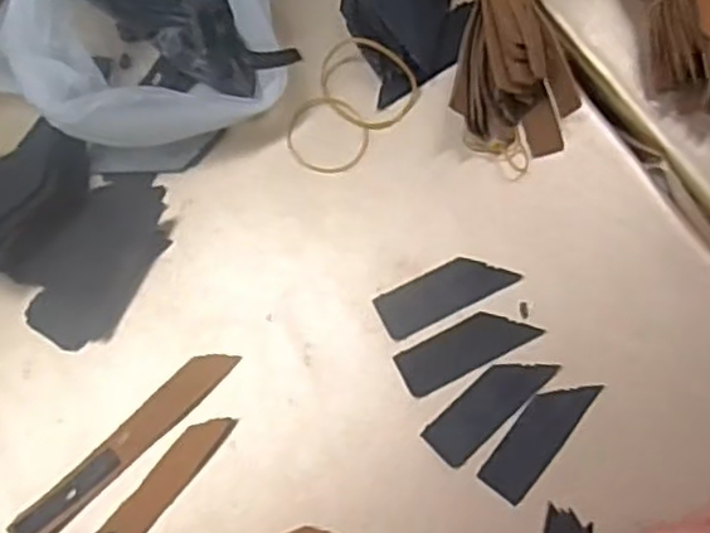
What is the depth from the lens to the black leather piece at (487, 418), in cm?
36.7
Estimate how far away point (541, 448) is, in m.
0.361
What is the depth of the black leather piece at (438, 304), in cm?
37.5
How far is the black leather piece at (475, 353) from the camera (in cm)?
37.2
